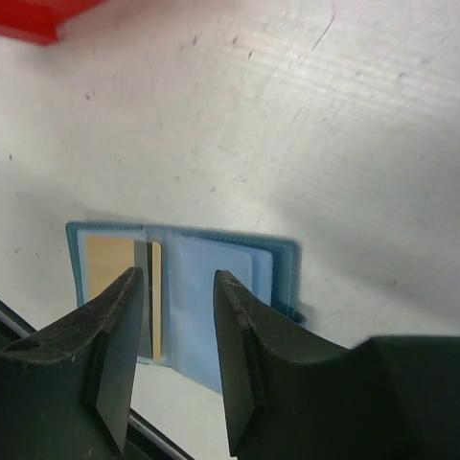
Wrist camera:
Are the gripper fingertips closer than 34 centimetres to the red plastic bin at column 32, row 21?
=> yes
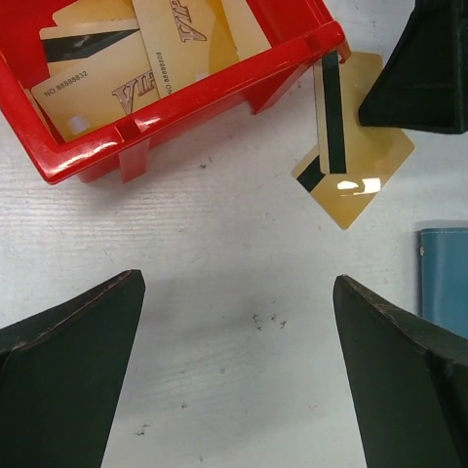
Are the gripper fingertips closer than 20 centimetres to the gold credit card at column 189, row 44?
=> yes
